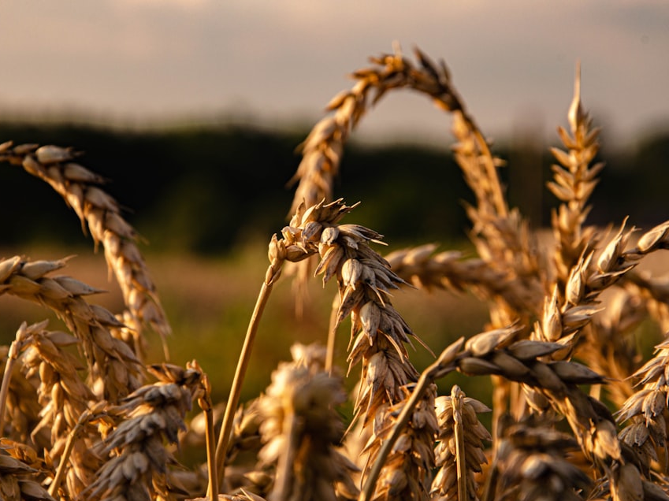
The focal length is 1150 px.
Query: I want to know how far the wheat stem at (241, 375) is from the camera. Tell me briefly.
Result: Looks like 33.4 cm.
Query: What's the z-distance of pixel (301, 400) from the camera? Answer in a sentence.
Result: Its depth is about 26.0 cm.
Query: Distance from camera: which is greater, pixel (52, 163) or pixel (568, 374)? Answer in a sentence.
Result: Pixel (52, 163) lies farther out.
